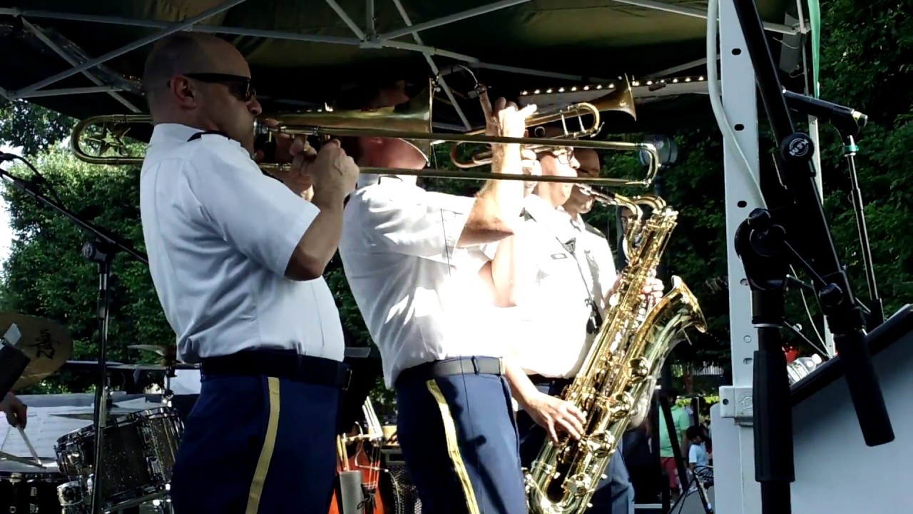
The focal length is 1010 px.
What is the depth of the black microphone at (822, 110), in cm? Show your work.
Opposite edges: (783, 92), (861, 128)
Physical size parallel to the image plane ≈ 16.5 cm
Size in the image = √((861 - 783)² + (128 - 92)²) = 86 px
Distance from the camera = focal length · physical size / size in the image = 1010 · 16.5 / 86 = 193.8 cm
